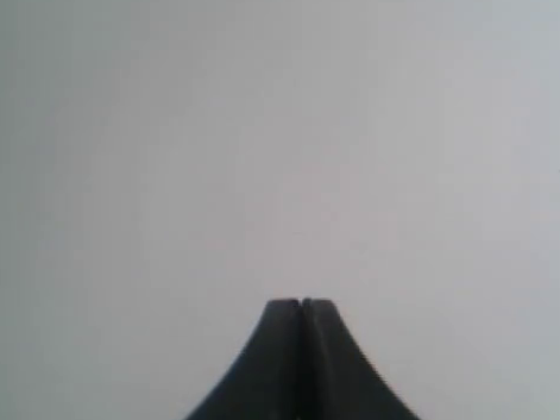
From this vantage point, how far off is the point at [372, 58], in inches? It's roughly 18.9 in from the lens.
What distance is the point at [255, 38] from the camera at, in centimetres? I'd estimate 48.8 cm.
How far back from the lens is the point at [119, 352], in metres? Estimated at 0.561 m.
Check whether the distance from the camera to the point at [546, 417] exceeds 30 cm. Yep.
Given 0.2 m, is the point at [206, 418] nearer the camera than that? Yep.
